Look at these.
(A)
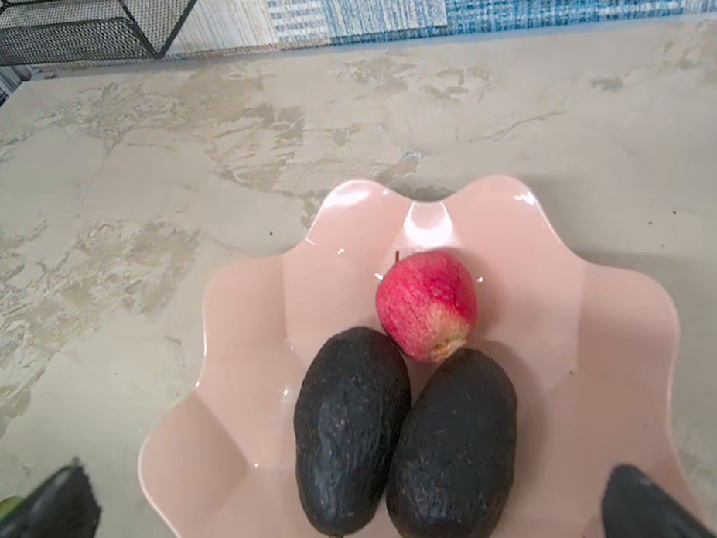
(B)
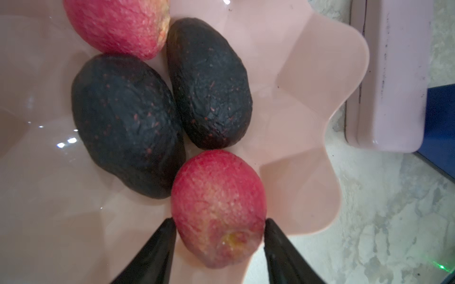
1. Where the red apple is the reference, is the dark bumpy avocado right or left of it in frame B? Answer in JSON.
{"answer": "left"}
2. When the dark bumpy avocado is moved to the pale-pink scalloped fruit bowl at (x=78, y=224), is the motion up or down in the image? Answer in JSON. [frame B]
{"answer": "down"}
